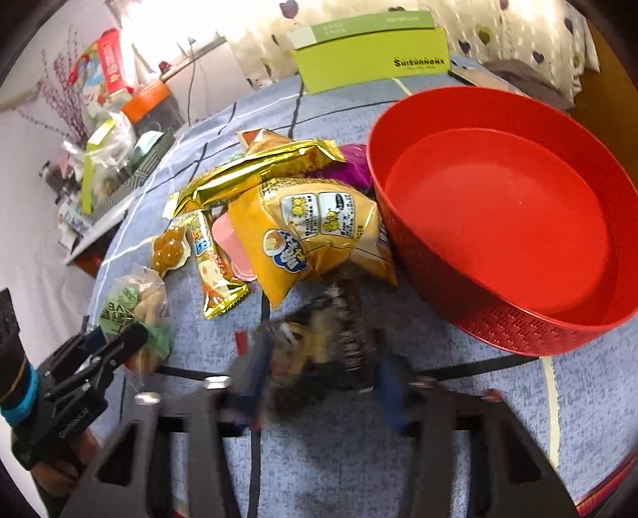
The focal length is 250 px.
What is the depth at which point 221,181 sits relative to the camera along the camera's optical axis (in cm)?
14.8

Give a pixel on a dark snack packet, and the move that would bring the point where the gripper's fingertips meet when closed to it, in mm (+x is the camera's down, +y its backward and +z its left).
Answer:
(323, 339), offset (-5, 19, -1)

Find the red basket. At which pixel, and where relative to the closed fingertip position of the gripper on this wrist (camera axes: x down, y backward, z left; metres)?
(499, 331), offset (-0.011, 0.047, -0.077)

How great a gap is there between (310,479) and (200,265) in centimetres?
16.2

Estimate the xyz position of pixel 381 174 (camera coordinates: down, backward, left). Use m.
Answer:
(-0.065, -0.152, -0.042)

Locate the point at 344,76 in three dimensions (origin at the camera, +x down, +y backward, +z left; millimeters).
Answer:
(-331, -319, -44)

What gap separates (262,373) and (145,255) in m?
0.26

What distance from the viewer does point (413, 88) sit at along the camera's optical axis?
0.27 m

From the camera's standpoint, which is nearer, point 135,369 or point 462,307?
point 462,307

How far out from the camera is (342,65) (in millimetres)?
301

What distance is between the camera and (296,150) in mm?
147

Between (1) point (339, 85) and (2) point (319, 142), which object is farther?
(1) point (339, 85)

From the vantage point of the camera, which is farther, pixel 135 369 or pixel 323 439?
pixel 135 369

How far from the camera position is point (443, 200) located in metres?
0.15

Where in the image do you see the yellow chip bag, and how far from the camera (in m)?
[315, 235], 0.123 m

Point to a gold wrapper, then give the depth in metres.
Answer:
(255, 171), 0.152 metres

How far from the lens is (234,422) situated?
0.200 ft

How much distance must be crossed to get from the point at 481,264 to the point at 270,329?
122mm

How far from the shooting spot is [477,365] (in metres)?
0.10

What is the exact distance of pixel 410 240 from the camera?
0.10 m

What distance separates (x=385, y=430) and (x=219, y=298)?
131 mm
